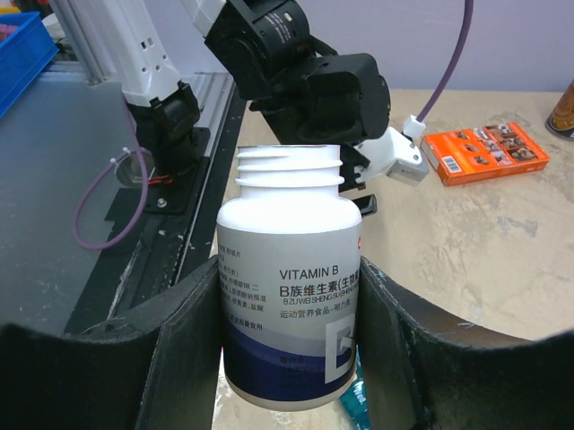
1. Does pixel (344,296) appear deeper in the image than pixel (459,415)? (yes/no)
yes
2. Any idea how far pixel (402,98) is from pixel (349,164)? [centimeters] Tell me briefly.
About 40.5 cm.
3. In this picture, how far from the camera is pixel (402,98)? [centimeters] Tell me briefly.
70.4 cm, roughly.
4. Give an estimate of the distance between pixel (459,415) and pixel (344,296). [centimeters] Tell me briefly.
Straight line: 5.3 cm.
5. In three-dimensional space, how far apart are pixel (81,193) and pixel (310,154)? [centimeters] Tell me briefly.
Looks like 56.1 cm.
6. How much farther from the camera is pixel (81,193) than pixel (349,164)? [centimeters] Tell me briefly.
Just about 17.1 cm.
7. Find the distance between pixel (13,245) and the camera. [centimeters] Tell me briefly.
Estimated at 49.2 cm.
8. How far from the camera would you say pixel (310,154) is? [centimeters] Answer in a sentence.
It's roughly 10.6 cm from the lens.
